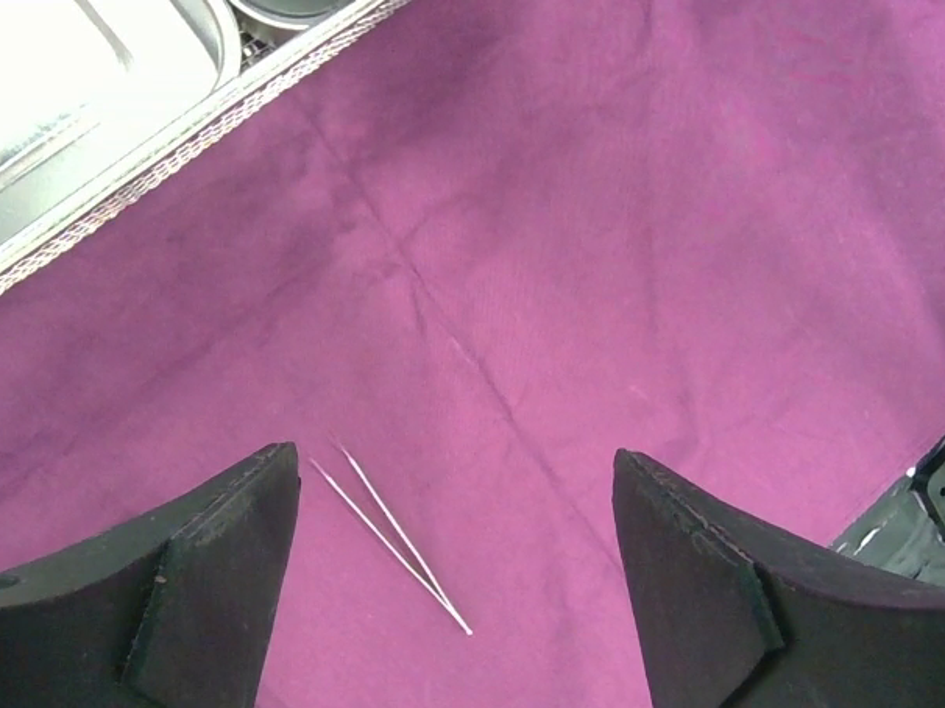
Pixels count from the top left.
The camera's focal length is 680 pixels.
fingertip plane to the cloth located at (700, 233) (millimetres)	196
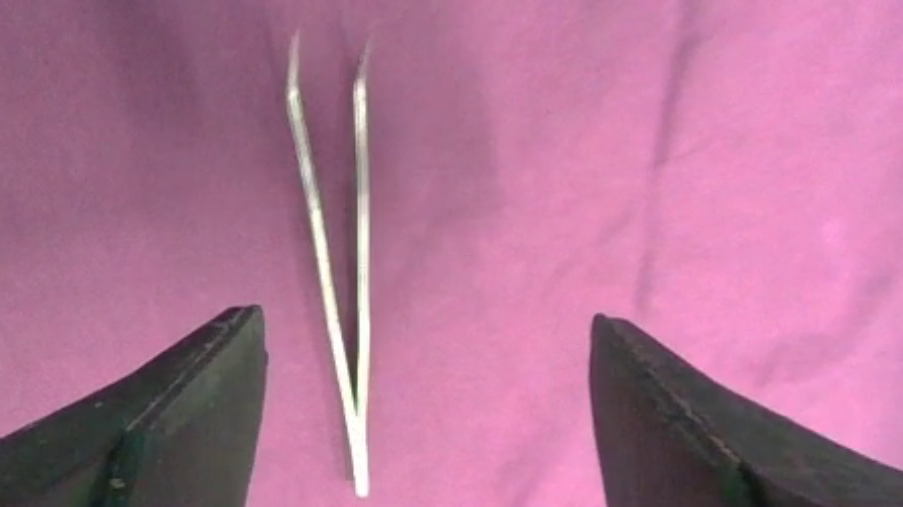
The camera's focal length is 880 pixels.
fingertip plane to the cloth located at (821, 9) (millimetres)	84
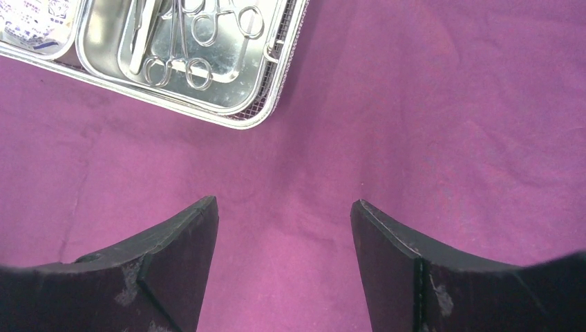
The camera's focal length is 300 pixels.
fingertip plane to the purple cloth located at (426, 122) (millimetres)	133
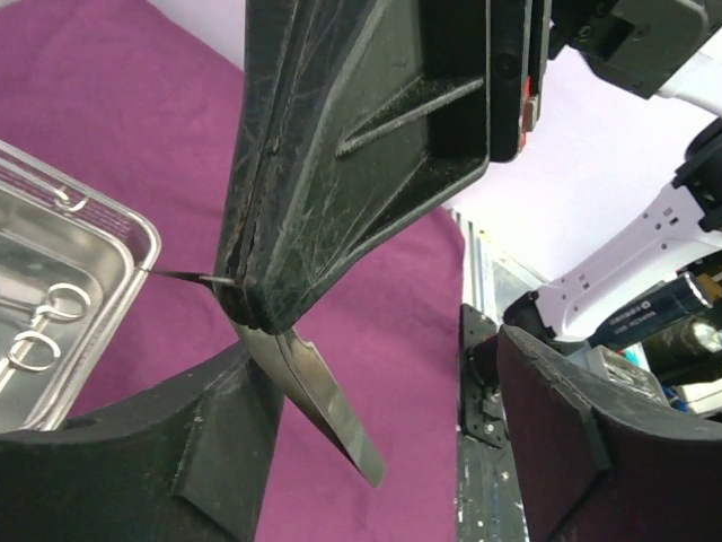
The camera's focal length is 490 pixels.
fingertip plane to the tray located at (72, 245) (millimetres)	162
